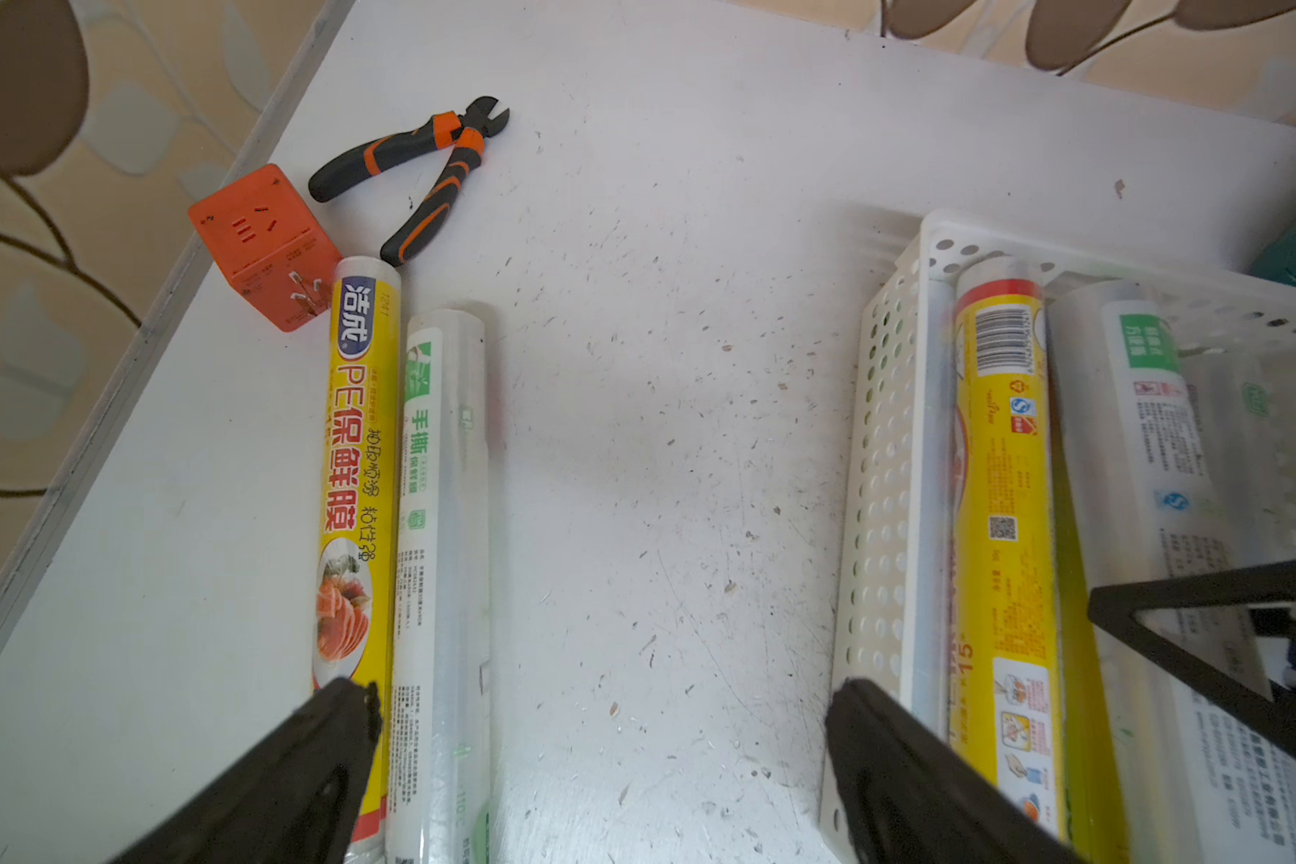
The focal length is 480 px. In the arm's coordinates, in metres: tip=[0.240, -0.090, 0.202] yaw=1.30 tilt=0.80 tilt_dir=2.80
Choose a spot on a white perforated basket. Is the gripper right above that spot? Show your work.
White perforated basket: at (885, 547)
Spot straight below the gripper: (580, 640)
Error right in the image: about 0.156 m
Error up in the image: about 0.043 m
Image right, in the arm's axes = (cos(yaw), sin(yaw)) = (cos(1.30), sin(1.30)) = (0.267, 0.964)
Image up, in the arm's axes = (-sin(yaw), cos(yaw)) = (-0.964, 0.267)
Move = error right * image right + error up * image up = 0.156 * (0.267, 0.964) + 0.043 * (-0.964, 0.267) = (0.000, 0.162) m
Goal = tip + move = (0.240, -0.090) + (0.000, 0.162) = (0.240, 0.072) m
Distance to move = sqrt(0.000^2 + 0.162^2) = 0.162 m
Lined up (within 0.02 m)? 0.162 >= 0.02, so no
